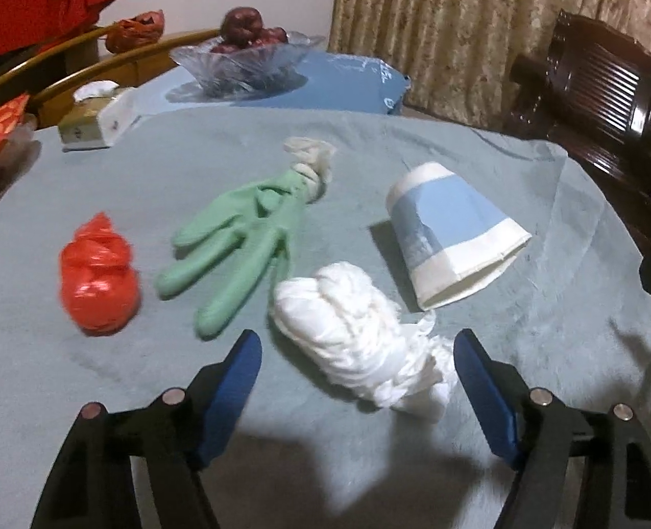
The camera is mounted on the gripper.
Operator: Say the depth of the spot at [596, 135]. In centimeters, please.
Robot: 103.2 cm
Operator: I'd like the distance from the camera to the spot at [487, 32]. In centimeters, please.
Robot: 133.2 cm
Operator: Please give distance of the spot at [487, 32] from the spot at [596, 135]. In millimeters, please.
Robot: 918 mm
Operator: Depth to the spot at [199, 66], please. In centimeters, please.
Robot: 39.0 cm
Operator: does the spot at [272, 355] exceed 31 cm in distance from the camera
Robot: no
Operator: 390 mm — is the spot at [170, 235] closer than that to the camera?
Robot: yes
